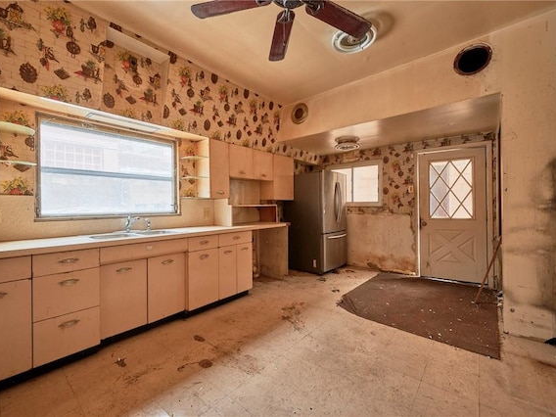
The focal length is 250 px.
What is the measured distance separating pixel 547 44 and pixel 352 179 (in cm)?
301

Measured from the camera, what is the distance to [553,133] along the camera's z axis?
209 cm

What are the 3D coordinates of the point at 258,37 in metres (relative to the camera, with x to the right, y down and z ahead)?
(-0.19, -1.66, 2.43)

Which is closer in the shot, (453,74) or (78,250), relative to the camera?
(78,250)

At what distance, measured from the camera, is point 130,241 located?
213 centimetres

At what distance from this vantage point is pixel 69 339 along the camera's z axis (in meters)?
1.81

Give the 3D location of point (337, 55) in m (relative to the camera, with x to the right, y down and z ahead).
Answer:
(0.64, -1.65, 2.69)

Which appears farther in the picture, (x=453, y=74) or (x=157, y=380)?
(x=453, y=74)

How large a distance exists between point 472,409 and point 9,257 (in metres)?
2.92

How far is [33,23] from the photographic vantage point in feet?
6.23

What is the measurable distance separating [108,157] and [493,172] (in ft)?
16.1

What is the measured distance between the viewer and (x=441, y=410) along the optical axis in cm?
142

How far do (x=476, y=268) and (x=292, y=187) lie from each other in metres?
3.03

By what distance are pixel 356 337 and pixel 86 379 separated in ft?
6.81

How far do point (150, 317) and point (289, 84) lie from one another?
10.4 feet

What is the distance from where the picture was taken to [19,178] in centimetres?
203

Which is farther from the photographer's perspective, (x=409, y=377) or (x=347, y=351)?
(x=347, y=351)

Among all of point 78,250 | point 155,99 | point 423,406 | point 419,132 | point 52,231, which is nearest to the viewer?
point 423,406

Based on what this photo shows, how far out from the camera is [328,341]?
2.17 m

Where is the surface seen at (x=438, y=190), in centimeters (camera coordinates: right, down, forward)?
(255, -29, 398)

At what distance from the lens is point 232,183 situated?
3.89m

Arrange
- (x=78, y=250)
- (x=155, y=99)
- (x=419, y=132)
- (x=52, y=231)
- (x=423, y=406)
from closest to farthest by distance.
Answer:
(x=423, y=406)
(x=78, y=250)
(x=52, y=231)
(x=155, y=99)
(x=419, y=132)

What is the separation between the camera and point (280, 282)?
3.84m
